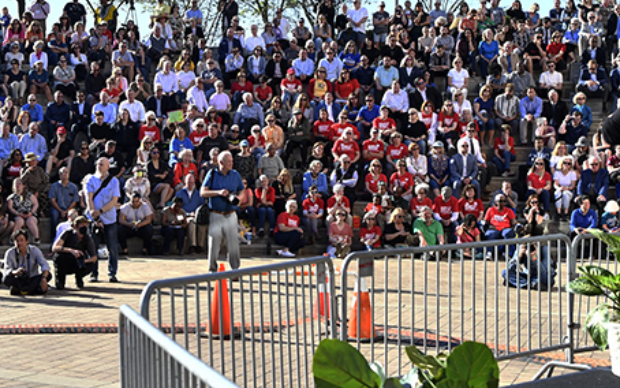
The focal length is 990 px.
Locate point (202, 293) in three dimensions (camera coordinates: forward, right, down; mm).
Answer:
(6004, -652, 602)

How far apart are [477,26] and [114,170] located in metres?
12.5

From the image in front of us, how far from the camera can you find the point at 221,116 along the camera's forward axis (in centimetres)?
2242

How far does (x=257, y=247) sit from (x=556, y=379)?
14.5m

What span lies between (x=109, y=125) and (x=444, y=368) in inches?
697

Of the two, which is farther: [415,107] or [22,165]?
[415,107]

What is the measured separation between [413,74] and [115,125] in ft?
24.4

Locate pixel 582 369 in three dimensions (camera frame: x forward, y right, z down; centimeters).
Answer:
(629, 168, 108)

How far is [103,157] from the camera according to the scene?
18.3 meters

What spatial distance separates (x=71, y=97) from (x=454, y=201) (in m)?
9.44

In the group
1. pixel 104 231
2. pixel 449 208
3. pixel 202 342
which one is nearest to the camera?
pixel 202 342

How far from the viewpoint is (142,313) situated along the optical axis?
5.28m

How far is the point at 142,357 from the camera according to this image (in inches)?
151

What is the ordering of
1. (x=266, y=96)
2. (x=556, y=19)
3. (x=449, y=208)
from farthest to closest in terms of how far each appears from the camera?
(x=556, y=19) > (x=266, y=96) > (x=449, y=208)

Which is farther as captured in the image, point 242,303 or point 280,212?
point 280,212

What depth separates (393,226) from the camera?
19.4m

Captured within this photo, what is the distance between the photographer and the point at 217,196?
12.7 metres

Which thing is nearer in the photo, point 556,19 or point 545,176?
point 545,176

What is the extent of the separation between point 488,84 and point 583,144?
10.5ft

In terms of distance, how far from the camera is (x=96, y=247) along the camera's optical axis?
52.0 ft

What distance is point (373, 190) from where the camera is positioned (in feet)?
66.8

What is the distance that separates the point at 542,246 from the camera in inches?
326

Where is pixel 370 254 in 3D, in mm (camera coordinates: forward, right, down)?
(7144, 432, 434)
